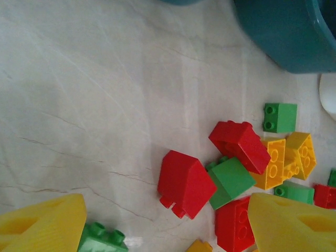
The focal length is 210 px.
Q: how far left right up down to get on the dark teal rounded plastic bin seen at (286, 31)
A: Go 9.6 centimeters right and 6.9 centimeters up.
Q: Work out how far left or right the red sloped plastic brick seen at (185, 182) is from the claw.
A: It's 1.2 centimeters right.
Q: How far to go forward till I'm level with the red sloped plastic brick seen at (185, 182)?
A: Roughly 3.6 centimeters.
Q: How far ahead of the fingertips is the dark teal rounded plastic bin seen at (286, 31), measured along the gripper's pointing direction?
A: The dark teal rounded plastic bin seen at (286, 31) is 11.1 centimeters ahead.
